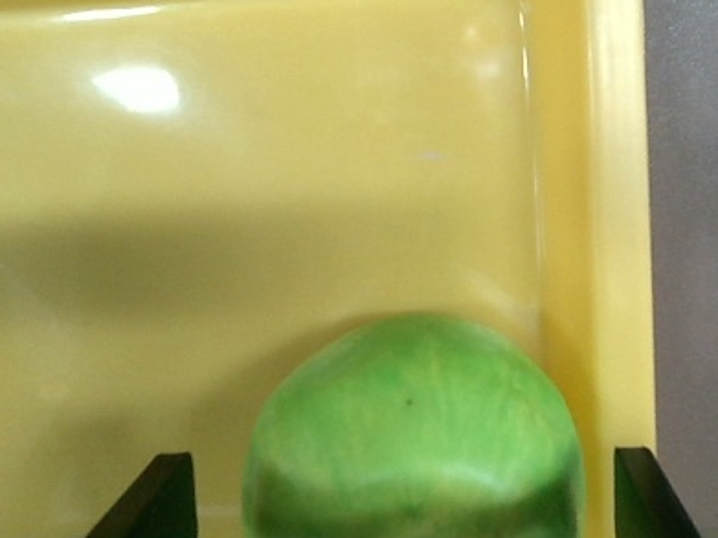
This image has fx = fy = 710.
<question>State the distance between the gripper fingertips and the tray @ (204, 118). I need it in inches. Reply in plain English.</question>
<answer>Measured at the fingertips, my distance to the tray @ (204, 118) is 4.2 inches.</answer>
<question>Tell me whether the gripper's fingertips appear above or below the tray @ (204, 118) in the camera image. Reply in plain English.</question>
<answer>The gripper's fingertips appear below the tray @ (204, 118) in the camera image.</answer>
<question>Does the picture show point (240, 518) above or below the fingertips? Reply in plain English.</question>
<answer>In the picture, point (240, 518) is below the fingertips.</answer>
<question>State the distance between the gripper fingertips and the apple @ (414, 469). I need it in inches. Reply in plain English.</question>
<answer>Measured at the fingertips, my distance to the apple @ (414, 469) is 1.2 inches.</answer>
